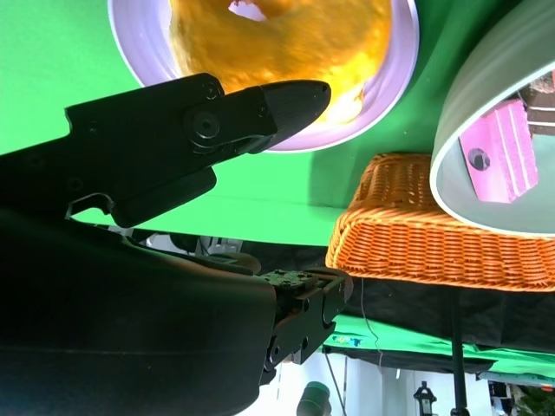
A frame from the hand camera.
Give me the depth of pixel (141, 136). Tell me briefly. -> Roughly 2.9 in from the viewpoint.
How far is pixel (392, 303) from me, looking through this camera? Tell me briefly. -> I'd say 36.3 in.
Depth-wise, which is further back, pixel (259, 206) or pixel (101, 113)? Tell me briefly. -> Farther: pixel (259, 206)
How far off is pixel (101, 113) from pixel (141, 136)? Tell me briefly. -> It's about 0.3 in.
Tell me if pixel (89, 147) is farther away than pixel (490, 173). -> no
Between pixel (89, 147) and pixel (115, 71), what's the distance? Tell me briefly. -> It's about 9.4 in.
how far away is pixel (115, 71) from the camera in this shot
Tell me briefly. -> That's 10.4 in.
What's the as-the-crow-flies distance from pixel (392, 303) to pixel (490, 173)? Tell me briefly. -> Approximately 29.7 in.
